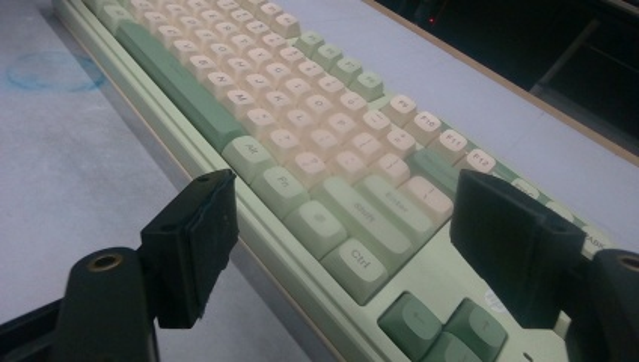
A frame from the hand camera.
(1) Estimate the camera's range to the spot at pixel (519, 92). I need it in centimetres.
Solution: 40.2 centimetres
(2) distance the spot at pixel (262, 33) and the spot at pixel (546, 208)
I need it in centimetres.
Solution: 20.8 centimetres
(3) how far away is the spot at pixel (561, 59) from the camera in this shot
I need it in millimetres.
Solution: 1280 millimetres
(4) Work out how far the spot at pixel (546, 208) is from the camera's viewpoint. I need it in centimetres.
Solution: 7.5 centimetres
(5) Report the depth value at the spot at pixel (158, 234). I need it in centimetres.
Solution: 6.4 centimetres
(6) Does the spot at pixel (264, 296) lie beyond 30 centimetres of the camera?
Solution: no
